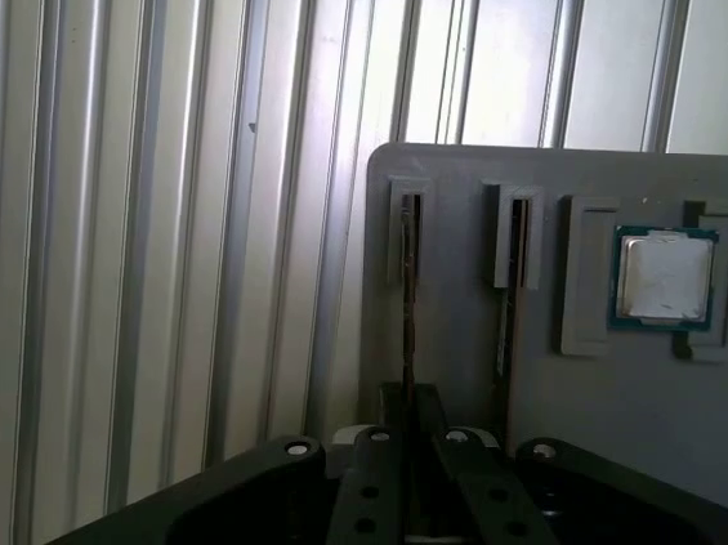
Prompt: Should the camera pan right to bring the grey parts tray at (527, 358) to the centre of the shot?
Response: Yes

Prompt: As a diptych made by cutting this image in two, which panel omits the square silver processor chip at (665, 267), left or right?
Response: Left

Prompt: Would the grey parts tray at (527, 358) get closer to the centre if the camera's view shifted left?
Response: No

